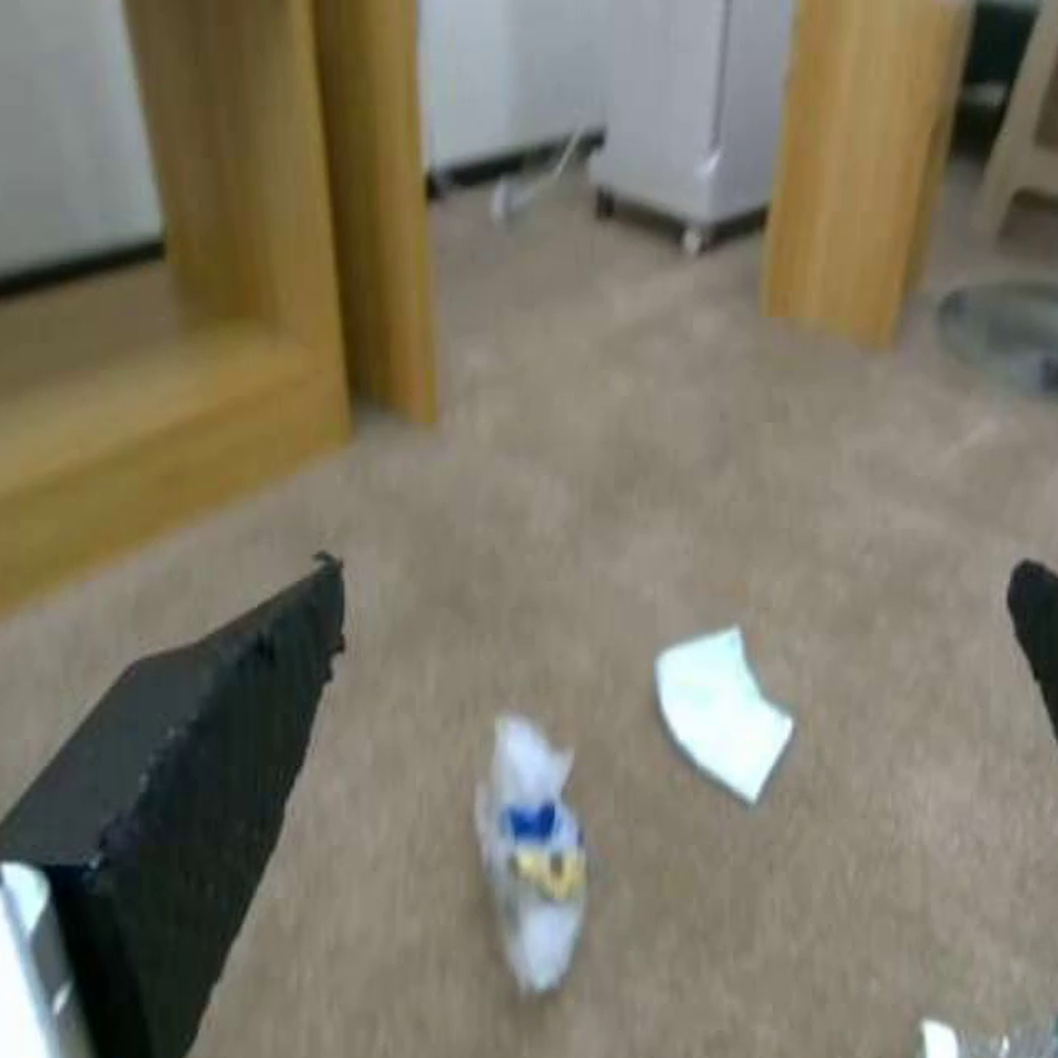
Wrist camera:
Not the length, the width: how wide is the white napkin at [722, 720]? Report lengths in centimetres. Tell me briefly. roughly 8.9 centimetres
what is distance of the white napkin at [722, 720] to the camera
Report lengths in centimetres. Tell me briefly. 69.0 centimetres, roughly.
